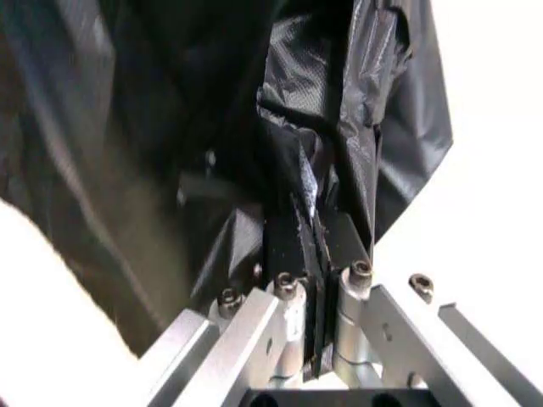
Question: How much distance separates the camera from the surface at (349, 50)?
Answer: 11.7 cm.

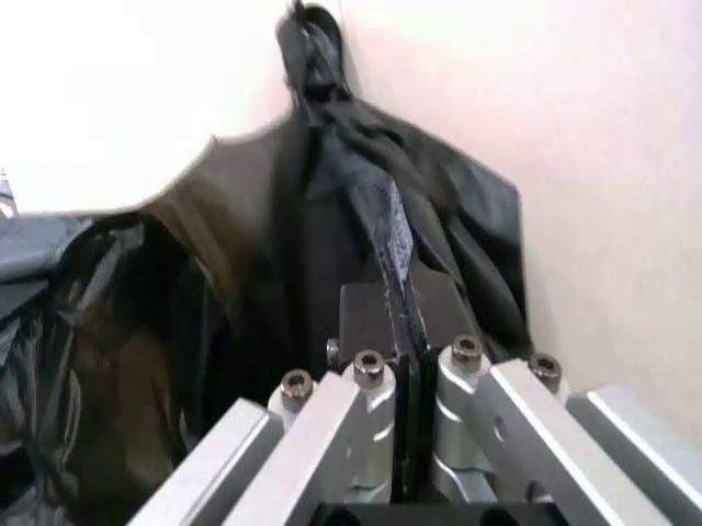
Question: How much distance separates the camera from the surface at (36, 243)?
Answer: 17.9 cm.

